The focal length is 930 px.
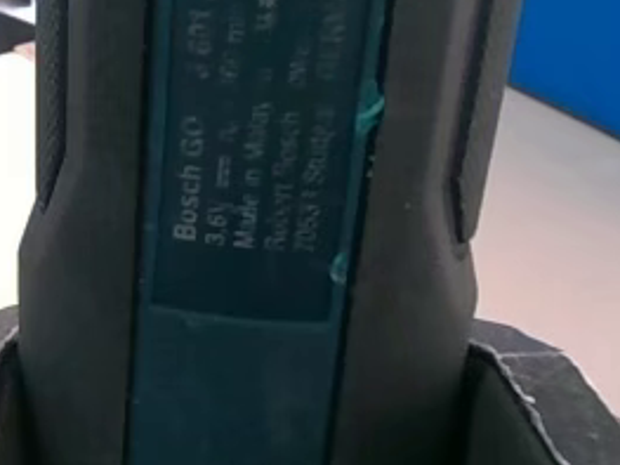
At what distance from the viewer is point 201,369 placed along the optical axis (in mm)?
65

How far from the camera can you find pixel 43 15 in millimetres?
62

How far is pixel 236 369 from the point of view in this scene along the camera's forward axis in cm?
6.5

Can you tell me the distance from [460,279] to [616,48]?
534 mm

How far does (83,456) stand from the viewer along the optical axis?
7.0cm

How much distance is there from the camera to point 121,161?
0.200ft

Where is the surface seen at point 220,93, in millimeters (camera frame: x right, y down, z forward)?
(-6, -9, 60)

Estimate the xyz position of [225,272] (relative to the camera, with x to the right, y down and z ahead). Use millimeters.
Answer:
(-6, 3, 63)

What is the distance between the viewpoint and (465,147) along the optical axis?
0.217ft

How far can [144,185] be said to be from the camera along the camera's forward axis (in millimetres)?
61

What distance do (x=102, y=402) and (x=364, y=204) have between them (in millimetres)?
24

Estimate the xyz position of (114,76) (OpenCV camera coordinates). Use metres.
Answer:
(-0.013, -0.010, 0.060)

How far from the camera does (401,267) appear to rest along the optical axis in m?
0.065

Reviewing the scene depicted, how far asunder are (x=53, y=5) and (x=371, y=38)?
0.021 m

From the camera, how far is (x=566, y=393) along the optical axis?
2.94 inches

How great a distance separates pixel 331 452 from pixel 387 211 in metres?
0.019
